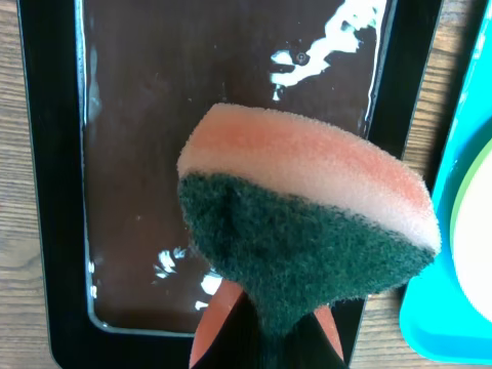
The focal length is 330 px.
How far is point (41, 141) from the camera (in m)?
0.164
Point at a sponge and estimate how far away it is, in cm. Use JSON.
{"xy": [309, 215], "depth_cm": 5.9}
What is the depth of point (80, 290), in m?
0.220
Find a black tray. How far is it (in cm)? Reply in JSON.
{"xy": [86, 347], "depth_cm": 22.2}
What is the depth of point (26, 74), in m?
0.148
